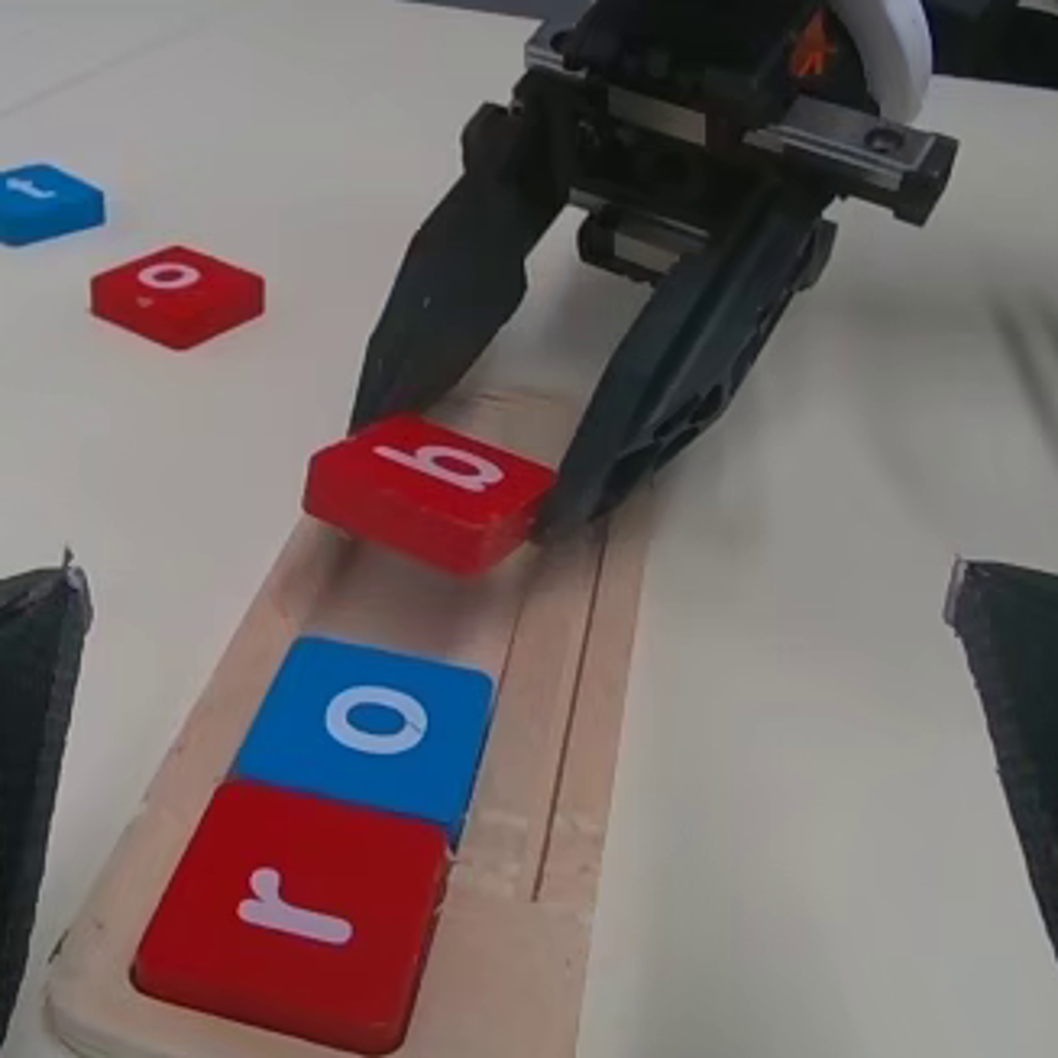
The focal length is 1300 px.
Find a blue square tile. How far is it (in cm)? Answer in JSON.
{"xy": [373, 729], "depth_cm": 17.7}
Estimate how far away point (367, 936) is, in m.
0.148
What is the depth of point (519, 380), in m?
0.288
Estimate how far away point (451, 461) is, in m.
0.209
